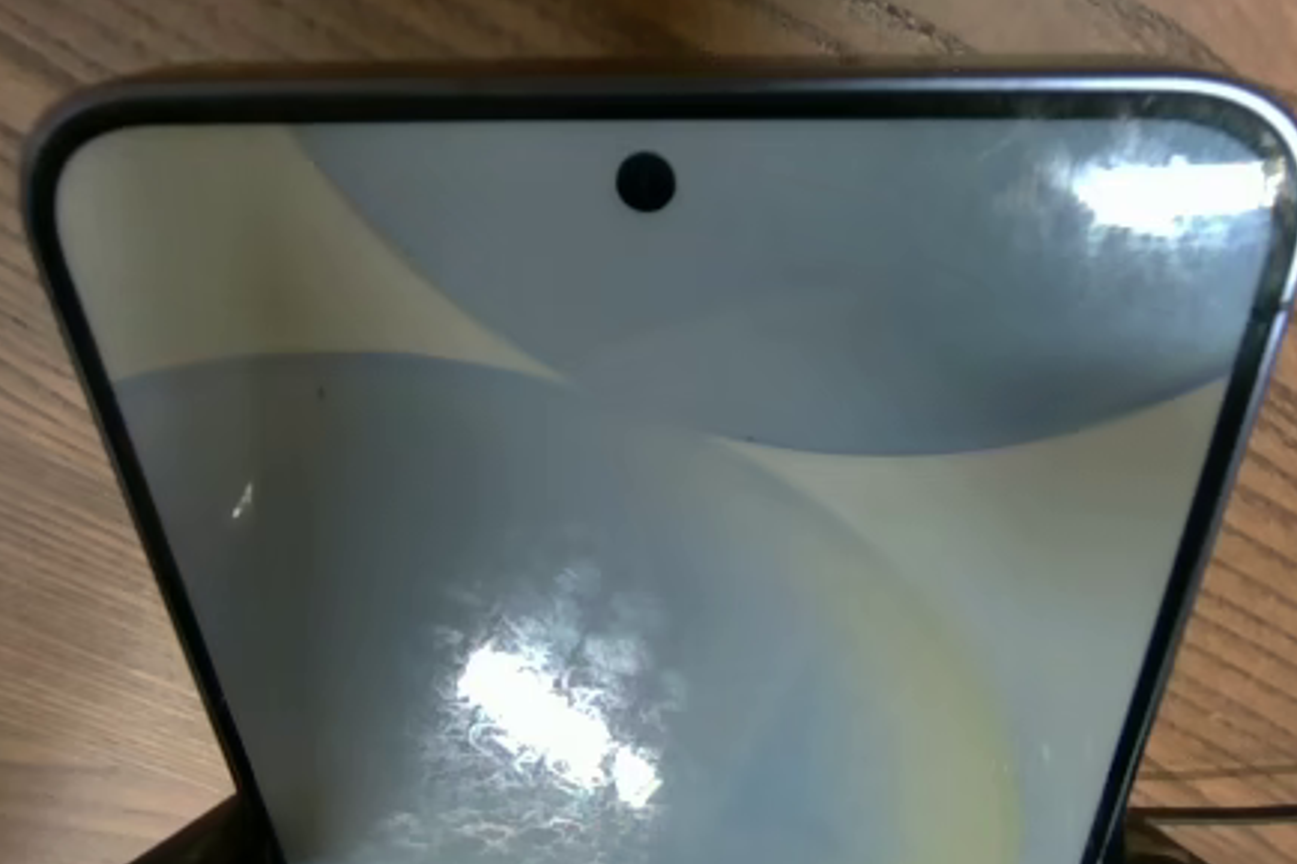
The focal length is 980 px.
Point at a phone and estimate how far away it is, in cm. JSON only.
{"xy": [673, 402], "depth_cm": 6.2}
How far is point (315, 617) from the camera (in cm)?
7.3
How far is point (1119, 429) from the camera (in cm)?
6.1
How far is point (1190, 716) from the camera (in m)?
0.24
